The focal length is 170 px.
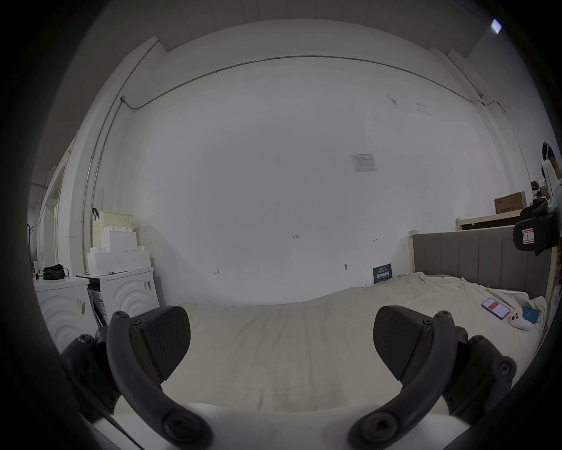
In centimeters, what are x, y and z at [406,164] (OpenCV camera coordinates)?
(115.0, -56.0, 118.6)

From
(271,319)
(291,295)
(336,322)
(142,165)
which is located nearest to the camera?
(336,322)

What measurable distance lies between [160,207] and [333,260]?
1576 mm

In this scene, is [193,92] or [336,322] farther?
[193,92]

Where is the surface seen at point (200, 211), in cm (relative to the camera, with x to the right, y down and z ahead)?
(-66.0, -10.9, 124.5)

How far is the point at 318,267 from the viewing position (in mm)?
1153

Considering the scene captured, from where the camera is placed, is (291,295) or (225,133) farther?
(225,133)

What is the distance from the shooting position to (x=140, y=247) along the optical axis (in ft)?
3.513

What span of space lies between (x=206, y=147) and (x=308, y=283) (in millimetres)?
1434

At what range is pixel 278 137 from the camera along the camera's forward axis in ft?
4.144

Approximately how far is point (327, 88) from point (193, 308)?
2.370 m

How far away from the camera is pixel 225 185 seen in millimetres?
1251

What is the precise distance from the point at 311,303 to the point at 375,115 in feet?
5.857

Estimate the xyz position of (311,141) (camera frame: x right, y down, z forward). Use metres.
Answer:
(0.250, -0.688, 1.245)

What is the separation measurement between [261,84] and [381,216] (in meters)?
1.749

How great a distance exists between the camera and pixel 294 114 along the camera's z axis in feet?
4.193

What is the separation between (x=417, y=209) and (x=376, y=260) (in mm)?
629

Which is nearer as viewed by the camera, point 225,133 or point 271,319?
point 271,319

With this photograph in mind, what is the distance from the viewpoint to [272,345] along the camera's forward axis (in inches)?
22.41

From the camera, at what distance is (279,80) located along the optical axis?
4.376 ft

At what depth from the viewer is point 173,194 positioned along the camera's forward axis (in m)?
1.278

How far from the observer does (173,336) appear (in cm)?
6.1

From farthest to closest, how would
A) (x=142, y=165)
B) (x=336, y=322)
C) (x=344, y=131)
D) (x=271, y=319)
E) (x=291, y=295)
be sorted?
(x=142, y=165) > (x=344, y=131) > (x=291, y=295) > (x=271, y=319) > (x=336, y=322)
